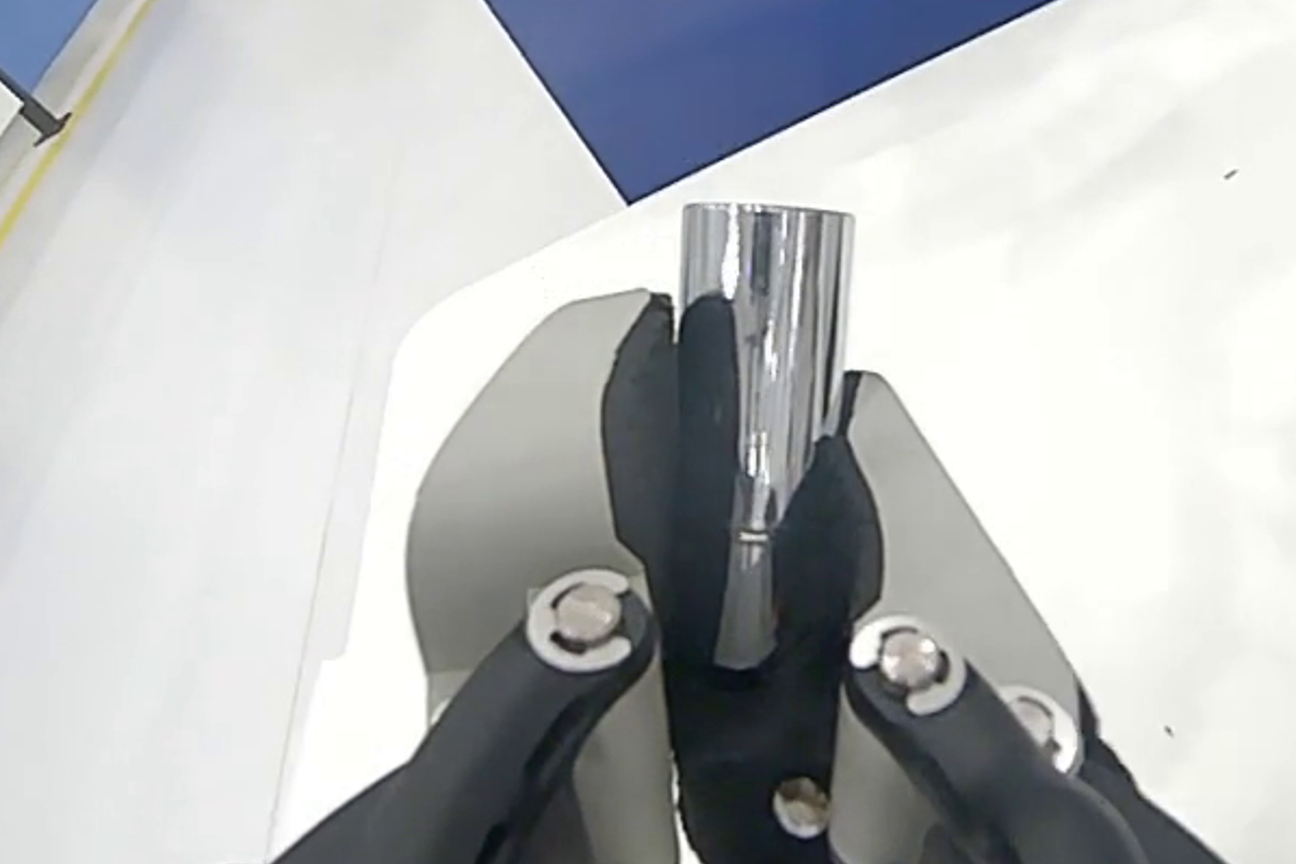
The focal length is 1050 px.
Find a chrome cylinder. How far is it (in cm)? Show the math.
Pixel: (768, 276)
Endpoints: (737, 664), (769, 209)
Size in the image = √((769 - 737)² + (664 - 209)²) = 456 px
True size ≈ 4.9 cm
Distance = focal length × true size / size in the image = 1050 × 4.9 / 456 = 11.3 cm
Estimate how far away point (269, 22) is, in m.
3.416
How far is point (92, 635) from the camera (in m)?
1.743
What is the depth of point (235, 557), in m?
1.697
